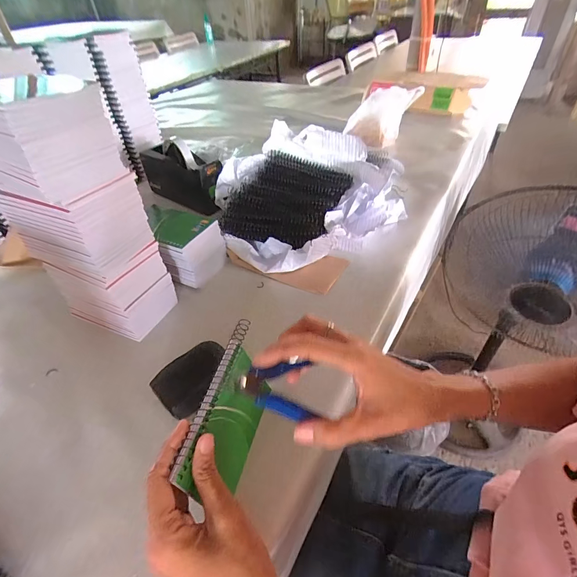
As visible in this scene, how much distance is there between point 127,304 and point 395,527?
40.7 centimetres

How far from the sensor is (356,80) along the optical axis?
67.07 inches

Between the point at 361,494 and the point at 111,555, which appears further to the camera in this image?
the point at 361,494

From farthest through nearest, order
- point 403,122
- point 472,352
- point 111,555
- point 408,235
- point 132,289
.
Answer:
point 472,352 → point 403,122 → point 408,235 → point 132,289 → point 111,555

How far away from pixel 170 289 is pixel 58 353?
15.8cm

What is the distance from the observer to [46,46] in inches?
21.99

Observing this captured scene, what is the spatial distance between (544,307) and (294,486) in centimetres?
55.5

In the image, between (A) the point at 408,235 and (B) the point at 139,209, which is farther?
(A) the point at 408,235

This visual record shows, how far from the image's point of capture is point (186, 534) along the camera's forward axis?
0.736 ft

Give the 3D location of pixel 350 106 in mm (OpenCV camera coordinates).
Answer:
(212, -617, 1146)

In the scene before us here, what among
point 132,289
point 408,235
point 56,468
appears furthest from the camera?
point 408,235

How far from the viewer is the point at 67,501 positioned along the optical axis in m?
0.309

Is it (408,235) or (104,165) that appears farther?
(408,235)

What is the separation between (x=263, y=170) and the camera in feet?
1.908

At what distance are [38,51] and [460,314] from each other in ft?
4.708

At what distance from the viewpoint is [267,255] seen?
0.547 metres

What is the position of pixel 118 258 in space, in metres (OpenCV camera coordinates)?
(-0.190, -0.034, 0.378)

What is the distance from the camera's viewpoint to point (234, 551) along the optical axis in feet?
0.725

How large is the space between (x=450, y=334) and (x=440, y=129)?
0.756 metres

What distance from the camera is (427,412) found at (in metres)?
0.274

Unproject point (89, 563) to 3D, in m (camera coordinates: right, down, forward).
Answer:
(-0.161, 0.223, 0.274)

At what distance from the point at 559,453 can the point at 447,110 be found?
898mm

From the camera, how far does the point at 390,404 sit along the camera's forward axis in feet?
0.873
